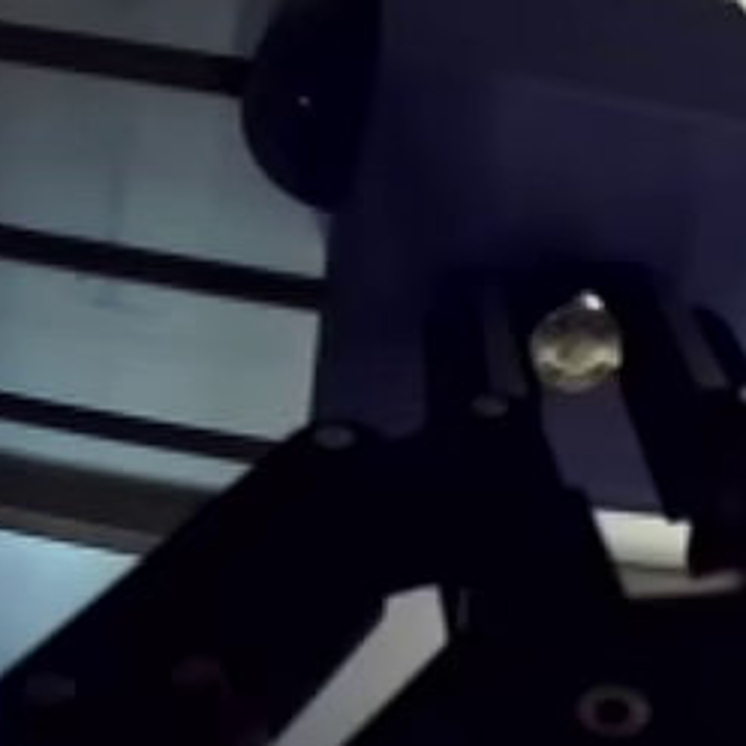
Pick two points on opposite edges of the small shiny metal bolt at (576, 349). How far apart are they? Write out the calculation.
Real size ~ 1.2 cm
Edge pixels: (554, 314), (597, 383)
Apparent size = sqrt((597 - 554)**2 + (383 - 314)**2) = 81 px
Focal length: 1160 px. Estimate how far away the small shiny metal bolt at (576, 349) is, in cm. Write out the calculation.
Distance = focal length * real size / apparent size = 1160 * 1.2 / 81 = 17.2 cm
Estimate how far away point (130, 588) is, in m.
0.106
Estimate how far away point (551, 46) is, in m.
0.179
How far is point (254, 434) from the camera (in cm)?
28.7
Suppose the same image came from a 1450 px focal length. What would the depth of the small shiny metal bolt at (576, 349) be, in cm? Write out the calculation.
Distance = focal length * real size / apparent size = 1450 * 1.2 / 81 = 21.5 cm
